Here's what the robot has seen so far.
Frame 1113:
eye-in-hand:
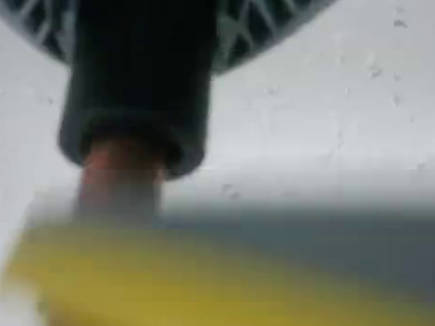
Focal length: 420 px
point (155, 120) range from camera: 9 centimeters
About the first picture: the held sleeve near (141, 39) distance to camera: 10 centimeters
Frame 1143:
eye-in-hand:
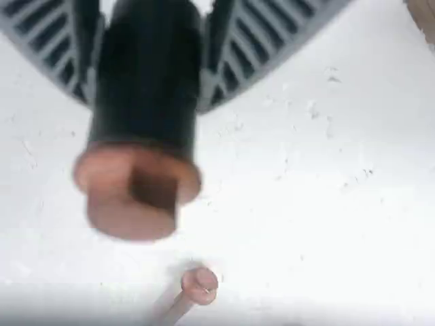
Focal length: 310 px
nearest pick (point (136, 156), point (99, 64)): point (136, 156)
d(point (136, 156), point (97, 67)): 4 centimeters
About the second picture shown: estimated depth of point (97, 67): 12 centimeters
